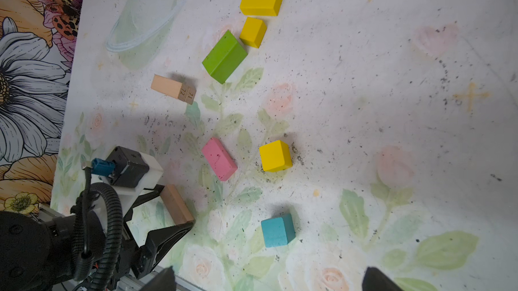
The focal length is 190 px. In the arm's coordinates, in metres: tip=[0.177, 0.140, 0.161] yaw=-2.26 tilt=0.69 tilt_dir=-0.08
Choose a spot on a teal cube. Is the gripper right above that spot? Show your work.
Teal cube: pixel (278, 229)
Spot straight below the gripper: (322, 223)
Offset right in the picture ≈ -0.045 m
Offset up in the picture ≈ -0.005 m
Picture right, in the arm's axes = (cos(yaw), sin(yaw)) = (cos(-2.26), sin(-2.26)) = (-0.636, -0.772)
Picture up, in the arm's axes = (-sin(yaw), cos(yaw)) = (0.772, -0.636)
Move = offset right × picture right + offset up × picture up = -0.045 × (-0.636, -0.772) + (-0.005) × (0.772, -0.636) = (0.025, 0.038) m
New position = tip + move = (0.177, 0.140) + (0.025, 0.038) = (0.202, 0.178) m
Length of the move = √(0.025² + 0.038²) = 0.045 m
Lined up (within 0.02 m)? 0.045 ≥ 0.02, so no
